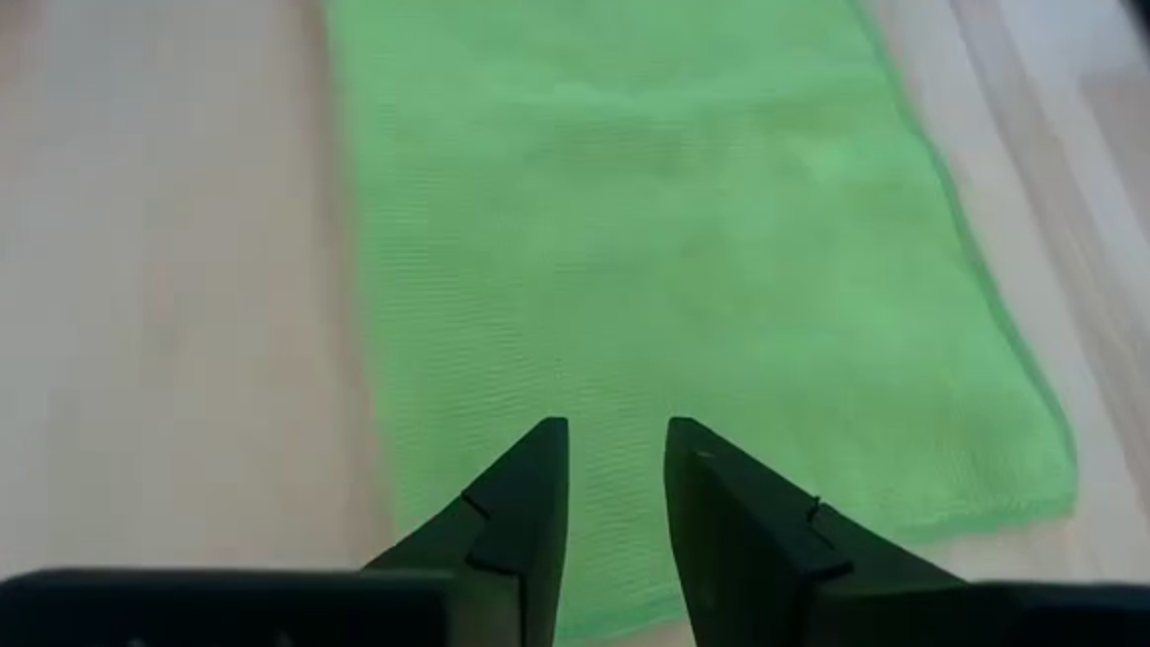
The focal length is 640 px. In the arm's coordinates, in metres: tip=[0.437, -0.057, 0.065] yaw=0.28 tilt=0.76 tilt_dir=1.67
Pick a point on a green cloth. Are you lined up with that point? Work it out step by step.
Green cloth: at (654, 254)
Where the gripper would land if lowered straight down: (555, 507)
Offset right in the picture ≈ 0.031 m
Offset up in the picture ≈ 0.079 m
Picture right, in the arm's axes = (cos(yaw), sin(yaw)) = (cos(0.28), sin(0.28)) = (0.961, 0.276)
Picture up, in the arm's axes = (-sin(yaw), cos(yaw)) = (-0.276, 0.961)
Move = offset right × picture right + offset up × picture up = 0.031 × (0.961, 0.276) + 0.079 × (-0.276, 0.961) = (0.008, 0.084) m
Goal = tip + move = (0.437, -0.057) + (0.008, 0.084) = (0.445, 0.027) m
Distance to move = √(0.008² + 0.084²) = 0.084 m
Lined up (within 0.02 m)? 0.084 ≥ 0.02, so no
